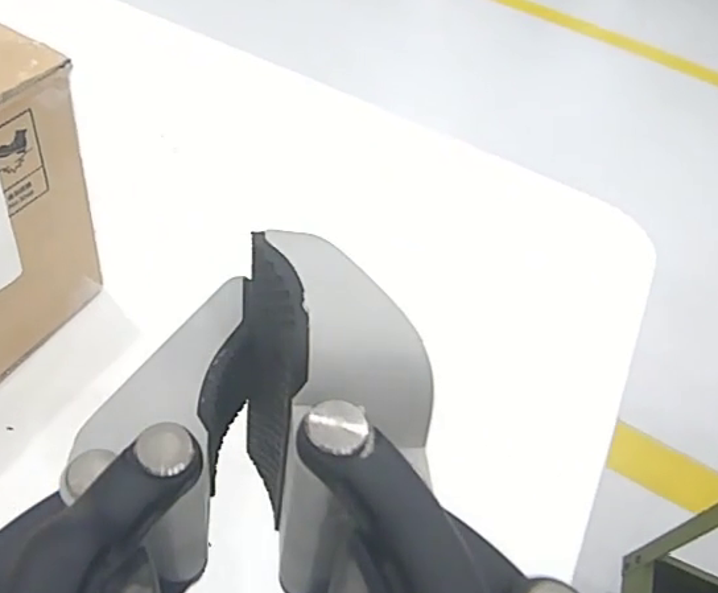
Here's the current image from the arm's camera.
| the spot at pixel column 351, row 481 depth estimate | 8.3 cm |
| depth at the spot at pixel column 145, row 124 | 49.5 cm |
| range to the spot at pixel column 490, row 134 | 165.9 cm |
